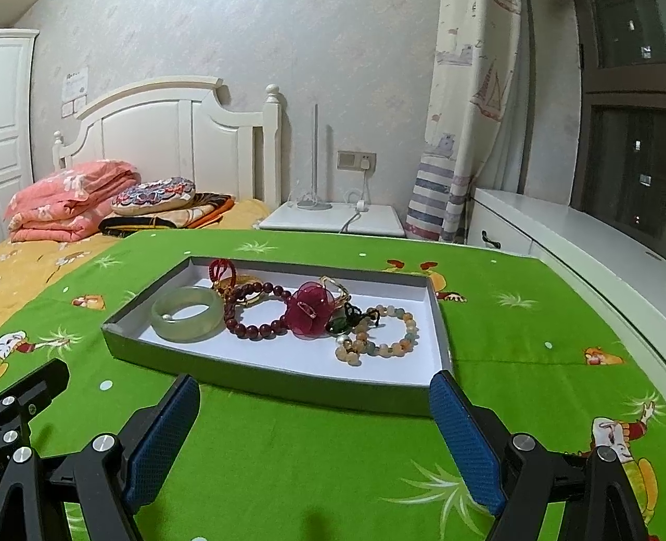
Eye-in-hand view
hey which is further back, point (216, 172) or point (526, 429)
Answer: point (216, 172)
What distance separates point (390, 183) from the camera in inches? Number only.
Answer: 56
How far would I have to move to get from point (216, 172) to point (390, 183) in a straight line in inches? Number only.
Answer: 33
Report the depth value at point (555, 161). In inches, please. Number only.
Answer: 33
Is point (490, 262) nearer to the camera than point (162, 348), or the other way round?
Answer: point (162, 348)
